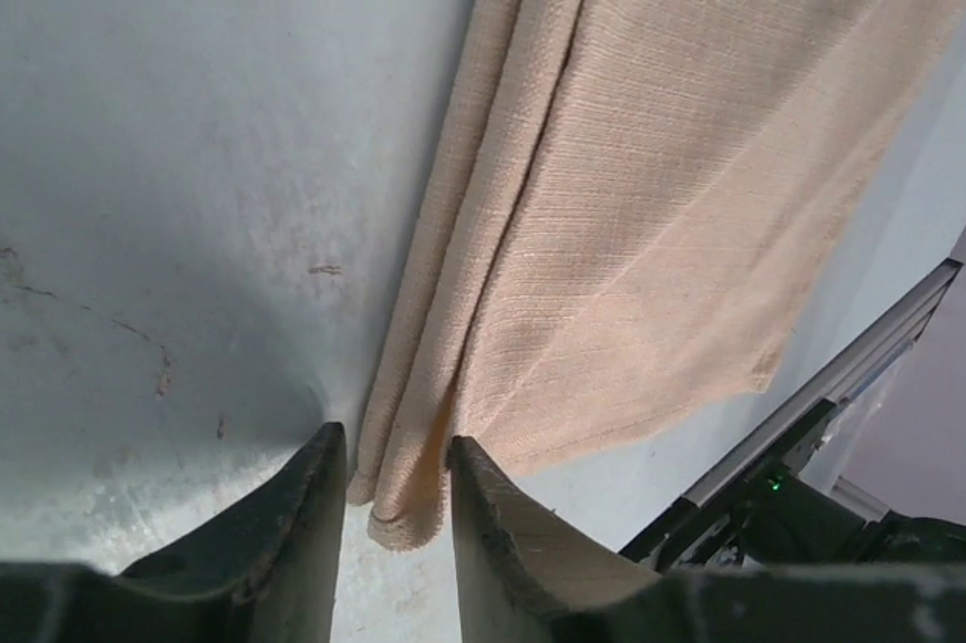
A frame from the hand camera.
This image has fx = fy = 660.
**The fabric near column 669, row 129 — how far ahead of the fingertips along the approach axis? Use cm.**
7.1 centimeters

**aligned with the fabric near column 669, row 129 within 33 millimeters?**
Nope

